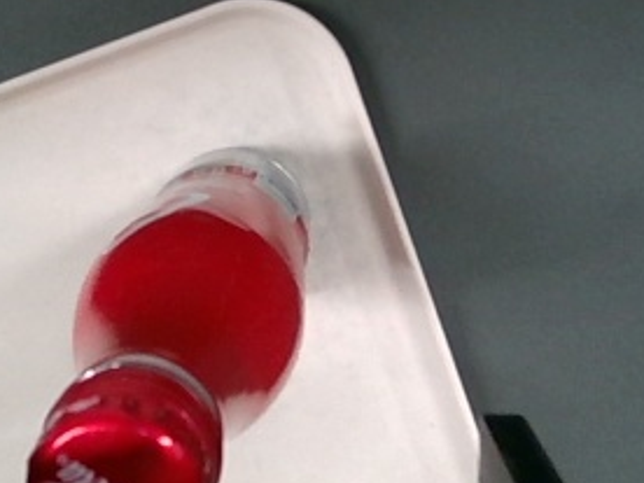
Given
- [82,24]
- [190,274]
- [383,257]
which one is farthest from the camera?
[383,257]

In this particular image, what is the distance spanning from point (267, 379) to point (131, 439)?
2.47 inches

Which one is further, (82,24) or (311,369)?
(311,369)

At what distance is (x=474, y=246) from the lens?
314 mm

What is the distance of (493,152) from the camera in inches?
12.05

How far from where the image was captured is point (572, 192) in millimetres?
311

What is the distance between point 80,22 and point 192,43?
0.04 meters

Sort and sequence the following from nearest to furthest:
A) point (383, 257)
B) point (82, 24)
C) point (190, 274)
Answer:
point (190, 274)
point (82, 24)
point (383, 257)

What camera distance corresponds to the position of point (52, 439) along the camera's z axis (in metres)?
0.14

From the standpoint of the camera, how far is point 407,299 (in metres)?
0.31

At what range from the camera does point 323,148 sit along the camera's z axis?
11.85 inches

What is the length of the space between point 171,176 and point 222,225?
0.11 meters

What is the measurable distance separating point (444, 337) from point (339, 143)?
0.08 metres

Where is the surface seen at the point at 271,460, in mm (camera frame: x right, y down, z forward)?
(-18, 76, 326)

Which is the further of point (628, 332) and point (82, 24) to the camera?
point (628, 332)

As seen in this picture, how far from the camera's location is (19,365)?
1.031 feet

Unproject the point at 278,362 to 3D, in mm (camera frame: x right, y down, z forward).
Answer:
(-10, 26, 200)

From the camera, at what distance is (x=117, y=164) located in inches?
11.78

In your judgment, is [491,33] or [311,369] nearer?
[491,33]

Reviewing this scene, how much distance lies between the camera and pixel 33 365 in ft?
1.03

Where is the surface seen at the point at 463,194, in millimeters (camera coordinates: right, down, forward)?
(47, -16, 309)

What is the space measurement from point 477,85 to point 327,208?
0.07 m

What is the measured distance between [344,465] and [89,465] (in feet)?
0.66
